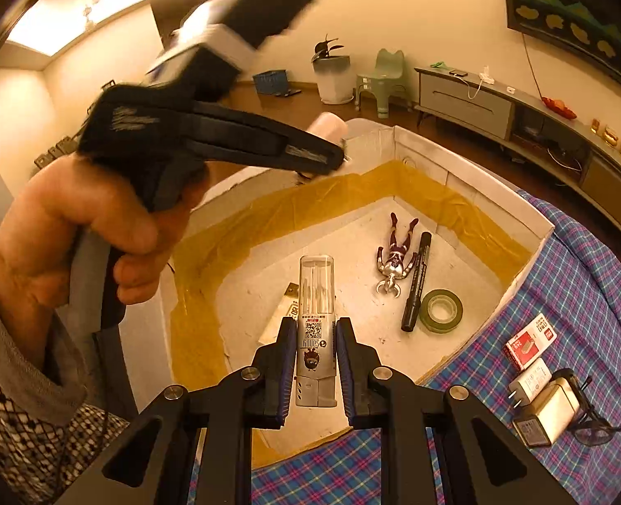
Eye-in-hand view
the spot at pixel (x=501, y=163) vs the open cardboard box at (x=472, y=178) nearer:
The open cardboard box at (x=472, y=178).
line length the spot at pixel (x=486, y=90) to the open cardboard box at (x=472, y=178):
1270 millimeters.
the spot at pixel (x=343, y=191) depth estimate:
302 millimeters.
the spot at pixel (x=403, y=139) distance from the spot at pixel (x=286, y=71):
3184 millimeters.
which farther the spot at pixel (x=232, y=395) vs the spot at pixel (x=403, y=139):
The spot at pixel (x=403, y=139).
distance camera to the spot at pixel (x=286, y=71):
2589 millimeters.
the spot at pixel (x=415, y=140) depth value:
252 millimeters.
